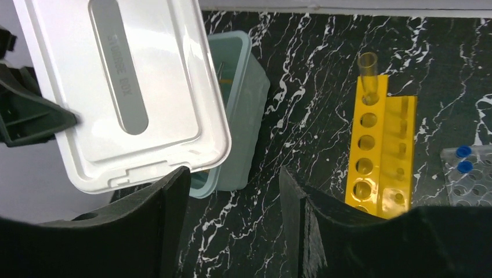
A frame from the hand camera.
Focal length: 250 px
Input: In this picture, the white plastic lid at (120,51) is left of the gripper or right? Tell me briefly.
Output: Confirmed: left.
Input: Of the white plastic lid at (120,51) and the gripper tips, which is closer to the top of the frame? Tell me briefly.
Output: The white plastic lid at (120,51) is nearer the top of the frame than the gripper tips.
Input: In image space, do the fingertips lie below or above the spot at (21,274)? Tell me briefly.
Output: The fingertips appear above the spot at (21,274) in the photo.
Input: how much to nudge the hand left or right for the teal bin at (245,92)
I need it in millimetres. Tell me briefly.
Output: 9 mm to the right or so.
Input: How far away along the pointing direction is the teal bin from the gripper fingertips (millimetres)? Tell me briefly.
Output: That'd be 266 mm.
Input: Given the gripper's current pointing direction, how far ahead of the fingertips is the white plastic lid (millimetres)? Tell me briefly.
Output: 191 mm more.
